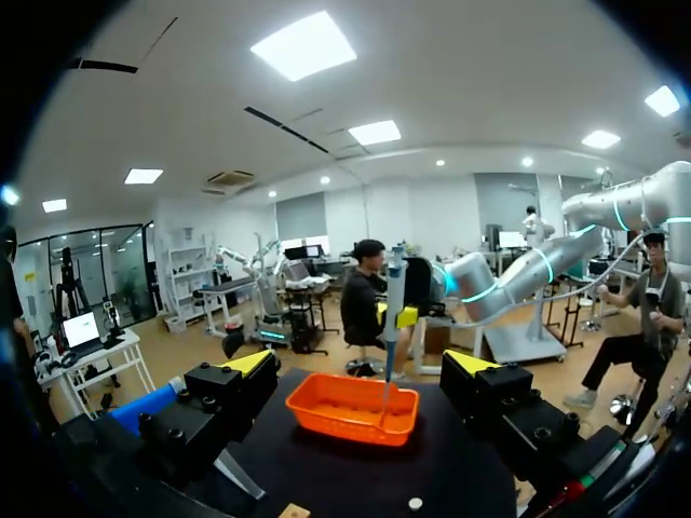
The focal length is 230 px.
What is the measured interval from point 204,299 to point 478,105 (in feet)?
14.657

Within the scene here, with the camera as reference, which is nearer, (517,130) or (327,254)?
(517,130)

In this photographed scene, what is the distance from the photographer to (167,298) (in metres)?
3.415

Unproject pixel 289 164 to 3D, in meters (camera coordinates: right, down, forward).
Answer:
(-1.147, -1.823, 3.531)

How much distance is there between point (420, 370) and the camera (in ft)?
6.052

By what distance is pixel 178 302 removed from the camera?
3.374 meters

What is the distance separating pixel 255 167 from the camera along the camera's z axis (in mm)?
3312

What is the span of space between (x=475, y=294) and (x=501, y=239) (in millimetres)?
4705

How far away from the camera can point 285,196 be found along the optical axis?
18.670 feet

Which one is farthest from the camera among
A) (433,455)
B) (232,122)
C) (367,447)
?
(232,122)

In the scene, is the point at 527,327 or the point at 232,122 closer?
the point at 232,122

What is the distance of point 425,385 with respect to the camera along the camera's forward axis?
23.64 inches

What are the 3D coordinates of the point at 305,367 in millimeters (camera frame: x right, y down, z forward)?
(-514, 969, 2107)

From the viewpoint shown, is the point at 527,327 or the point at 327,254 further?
the point at 327,254

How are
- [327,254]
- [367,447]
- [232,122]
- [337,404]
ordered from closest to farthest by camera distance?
[367,447], [337,404], [232,122], [327,254]

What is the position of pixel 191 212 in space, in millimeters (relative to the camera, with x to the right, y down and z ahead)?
(-3483, -1235, 3815)

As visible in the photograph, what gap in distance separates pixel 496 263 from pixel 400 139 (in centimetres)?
313.2

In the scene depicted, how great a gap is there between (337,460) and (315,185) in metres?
5.230

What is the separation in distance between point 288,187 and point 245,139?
246.9 cm

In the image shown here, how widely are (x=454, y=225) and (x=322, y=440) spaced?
16.706 feet

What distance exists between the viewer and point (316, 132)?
8.240 feet

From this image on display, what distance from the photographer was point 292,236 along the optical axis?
6.140 metres

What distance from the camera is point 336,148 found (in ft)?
10.327
